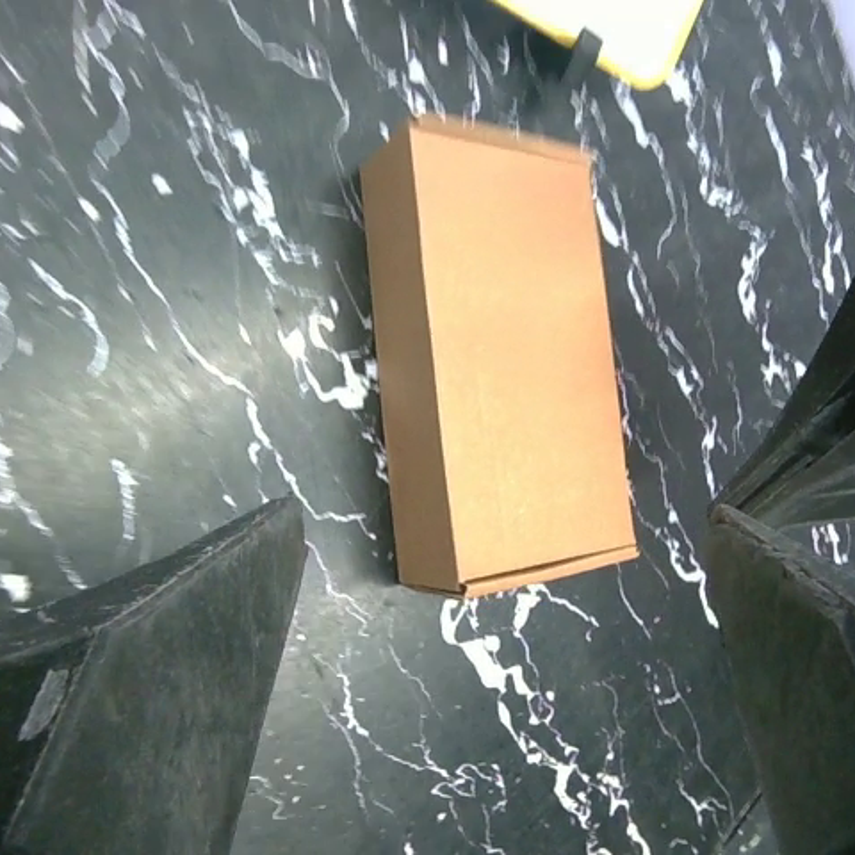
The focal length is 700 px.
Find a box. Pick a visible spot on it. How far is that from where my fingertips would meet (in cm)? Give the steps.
Where the fingertips would meet: pixel (500, 521), depth ≈ 14.9 cm
Box: pixel (483, 250), depth ≈ 27.4 cm
Forward = object depth − fingertip depth = 27.4 − 14.9 = 12.5 cm
Right of the fingertips ≈ -0.8 cm
Down from the fingertips ≈ -9.0 cm
Distance = √(forward² + right² + down²) = √(12.5² + (-0.8)² + (-9.0)²) = 15.4 cm
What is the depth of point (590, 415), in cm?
29.8
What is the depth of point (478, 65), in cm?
34.8
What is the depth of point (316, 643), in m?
0.271
